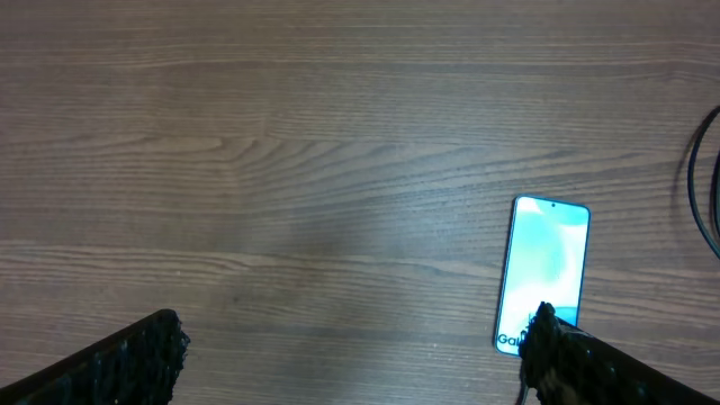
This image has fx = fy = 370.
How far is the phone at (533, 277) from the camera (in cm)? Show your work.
True size ≈ 7.5 cm
Endpoints: (504, 273), (581, 284)
Apparent size = sqrt((581 - 504)^2 + (284 - 273)^2) = 78 px
Depth = focal length * true size / apparent size = 370 * 7.5 / 78 = 35.6 cm
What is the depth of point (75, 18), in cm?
41.7
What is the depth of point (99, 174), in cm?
39.3
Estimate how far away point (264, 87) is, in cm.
39.9
